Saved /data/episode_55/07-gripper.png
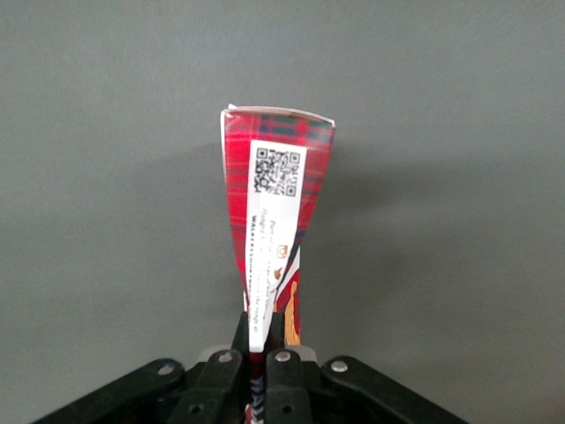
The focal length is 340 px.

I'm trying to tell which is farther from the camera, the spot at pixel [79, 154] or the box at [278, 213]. the spot at pixel [79, 154]
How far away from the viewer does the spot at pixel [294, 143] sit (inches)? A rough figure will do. around 5 in
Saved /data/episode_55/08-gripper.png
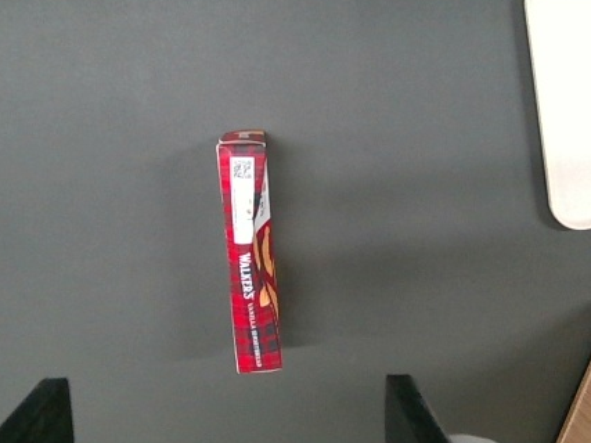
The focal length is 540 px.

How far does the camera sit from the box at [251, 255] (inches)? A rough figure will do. around 18 in
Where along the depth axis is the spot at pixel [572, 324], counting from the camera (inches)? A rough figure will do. around 24 in
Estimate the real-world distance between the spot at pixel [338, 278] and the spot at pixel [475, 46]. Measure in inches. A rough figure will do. around 11 in
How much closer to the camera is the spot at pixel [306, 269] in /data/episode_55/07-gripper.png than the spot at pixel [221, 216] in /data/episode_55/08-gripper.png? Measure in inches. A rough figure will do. 11 in
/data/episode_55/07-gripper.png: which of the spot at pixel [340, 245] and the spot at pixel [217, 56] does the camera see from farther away the spot at pixel [340, 245]
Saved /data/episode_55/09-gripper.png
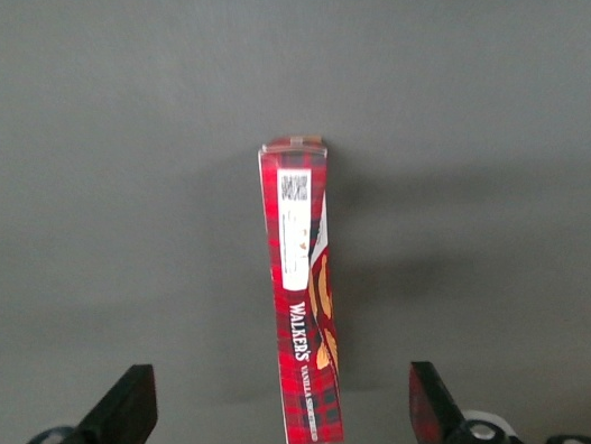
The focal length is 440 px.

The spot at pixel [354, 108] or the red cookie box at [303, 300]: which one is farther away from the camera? the spot at pixel [354, 108]
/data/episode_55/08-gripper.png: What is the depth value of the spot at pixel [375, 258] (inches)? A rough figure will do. around 23 in
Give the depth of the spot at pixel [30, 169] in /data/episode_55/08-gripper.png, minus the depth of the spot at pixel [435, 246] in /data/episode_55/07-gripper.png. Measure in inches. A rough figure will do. 10 in
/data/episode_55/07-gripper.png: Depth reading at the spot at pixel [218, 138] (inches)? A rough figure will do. around 10 in
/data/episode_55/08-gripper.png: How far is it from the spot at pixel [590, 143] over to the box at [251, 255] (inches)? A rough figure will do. around 14 in
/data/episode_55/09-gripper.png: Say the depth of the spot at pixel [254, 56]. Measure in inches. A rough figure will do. around 13 in
